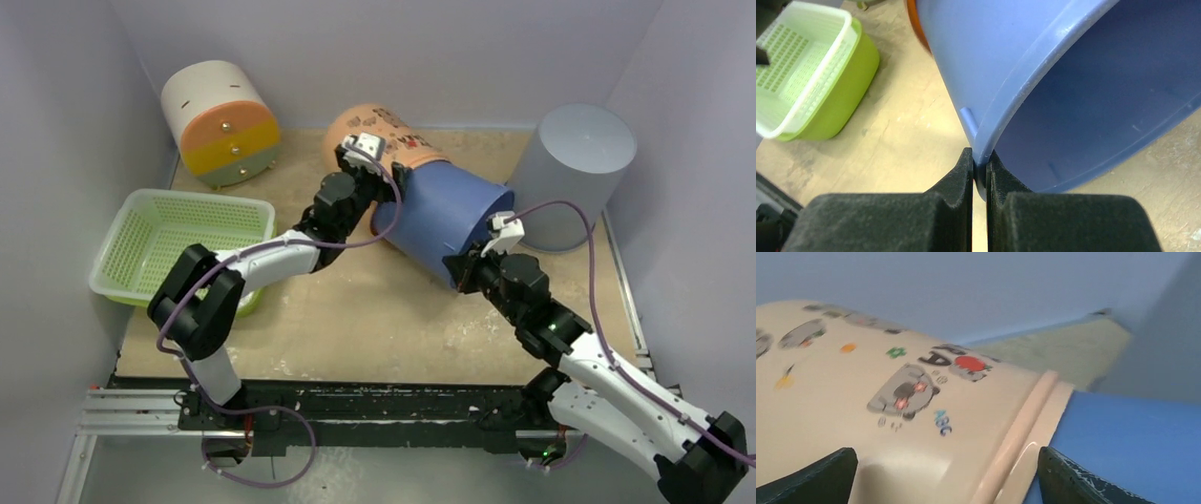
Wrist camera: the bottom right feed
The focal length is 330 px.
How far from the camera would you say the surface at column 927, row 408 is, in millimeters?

About 159 millimeters.

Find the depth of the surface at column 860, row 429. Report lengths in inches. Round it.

About 6 inches.

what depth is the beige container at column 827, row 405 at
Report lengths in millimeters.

About 163 millimeters.

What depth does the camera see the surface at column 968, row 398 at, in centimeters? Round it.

About 16 centimeters.

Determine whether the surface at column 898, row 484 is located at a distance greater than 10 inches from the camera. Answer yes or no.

No.

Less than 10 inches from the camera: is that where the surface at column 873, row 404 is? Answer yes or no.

Yes.

